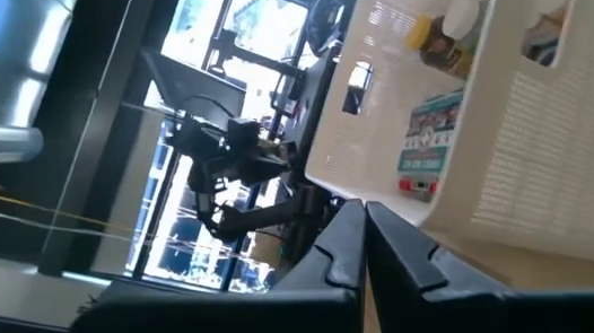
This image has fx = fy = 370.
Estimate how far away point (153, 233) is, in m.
3.48
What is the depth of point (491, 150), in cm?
19.5
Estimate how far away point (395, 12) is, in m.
0.55
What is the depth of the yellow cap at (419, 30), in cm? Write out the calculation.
Real size ≈ 4.6 cm
Edges: (410, 48), (428, 17)
Size in pixels = √((428 − 410)² + (48 − 17)²) = 36 px
Distance = focal length × real size / size in pixels = 370 × 4.6 / 36 = 47.3 cm
